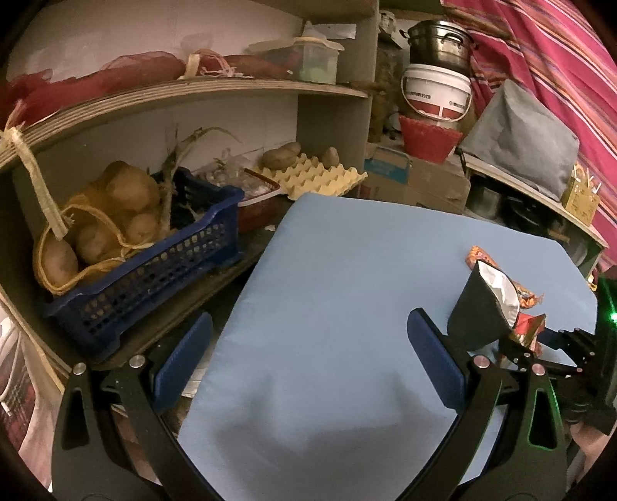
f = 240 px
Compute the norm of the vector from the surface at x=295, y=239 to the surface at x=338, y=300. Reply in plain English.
I get 124 mm.
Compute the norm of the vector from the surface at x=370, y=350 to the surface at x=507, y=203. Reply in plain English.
I get 932 mm.
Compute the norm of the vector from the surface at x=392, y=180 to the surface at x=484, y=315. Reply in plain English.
I get 640 mm.
